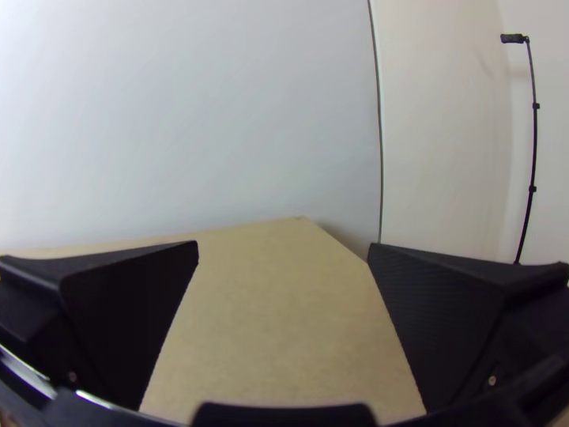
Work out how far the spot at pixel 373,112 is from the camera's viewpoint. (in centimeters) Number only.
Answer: 65.5
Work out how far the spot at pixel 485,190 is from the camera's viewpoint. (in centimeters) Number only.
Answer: 94.5
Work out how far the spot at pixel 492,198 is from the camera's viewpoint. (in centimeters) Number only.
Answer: 98.7
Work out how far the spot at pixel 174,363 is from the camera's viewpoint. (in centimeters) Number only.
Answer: 22.0
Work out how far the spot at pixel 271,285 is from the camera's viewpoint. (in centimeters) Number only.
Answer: 35.2
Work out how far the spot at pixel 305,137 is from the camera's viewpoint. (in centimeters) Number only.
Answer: 61.4
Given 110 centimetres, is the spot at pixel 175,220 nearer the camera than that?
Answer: yes
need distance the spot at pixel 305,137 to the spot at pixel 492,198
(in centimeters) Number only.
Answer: 99.6
